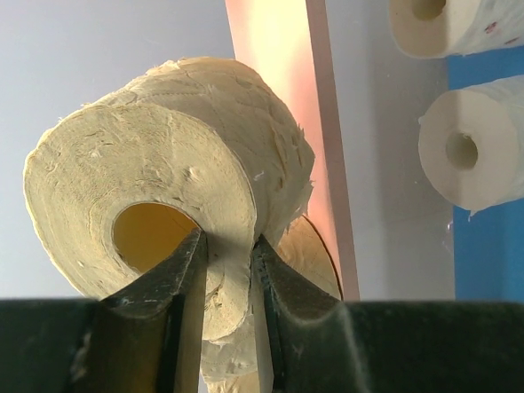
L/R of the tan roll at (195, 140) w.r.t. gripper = left
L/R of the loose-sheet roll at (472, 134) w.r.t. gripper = right
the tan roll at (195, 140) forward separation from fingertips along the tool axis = 6 mm
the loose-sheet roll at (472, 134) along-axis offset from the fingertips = 149 mm
